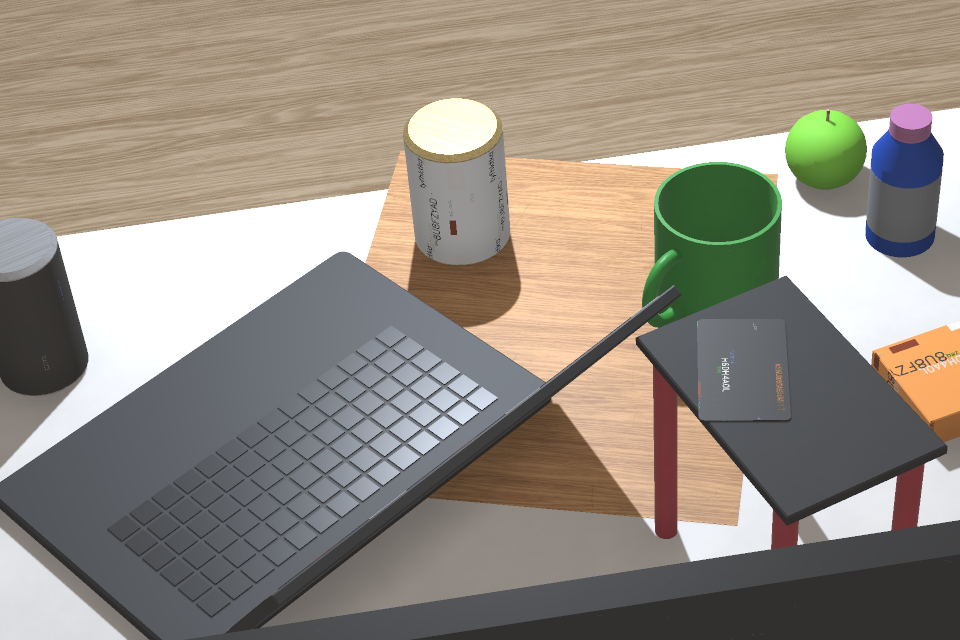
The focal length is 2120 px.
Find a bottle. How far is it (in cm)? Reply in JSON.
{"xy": [904, 184], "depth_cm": 154.4}
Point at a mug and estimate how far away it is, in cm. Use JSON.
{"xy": [713, 217], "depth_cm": 157.3}
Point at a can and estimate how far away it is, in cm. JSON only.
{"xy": [457, 181], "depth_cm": 155.4}
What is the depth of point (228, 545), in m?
1.413
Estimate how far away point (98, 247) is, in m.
1.661
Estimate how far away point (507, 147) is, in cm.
296.6
